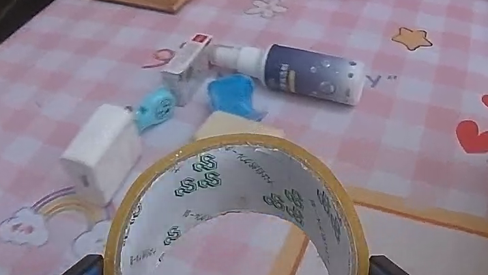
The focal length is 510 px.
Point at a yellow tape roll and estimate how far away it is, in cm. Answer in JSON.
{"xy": [225, 173], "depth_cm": 16.7}
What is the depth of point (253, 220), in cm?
31.1
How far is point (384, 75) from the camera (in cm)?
39.6
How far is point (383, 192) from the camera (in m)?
0.315
